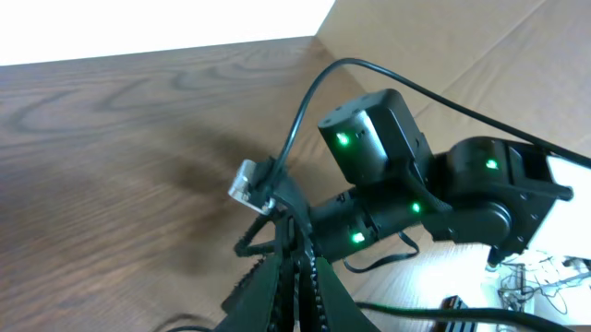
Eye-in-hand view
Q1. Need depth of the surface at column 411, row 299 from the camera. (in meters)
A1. About 0.555 m

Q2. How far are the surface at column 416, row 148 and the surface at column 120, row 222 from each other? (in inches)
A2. About 14.3 in

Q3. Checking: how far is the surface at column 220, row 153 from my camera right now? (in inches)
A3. About 20.6 in

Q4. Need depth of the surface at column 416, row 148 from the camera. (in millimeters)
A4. About 237 mm

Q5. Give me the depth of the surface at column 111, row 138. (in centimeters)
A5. About 44.0 cm

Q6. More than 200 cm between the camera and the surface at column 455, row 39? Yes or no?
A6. No

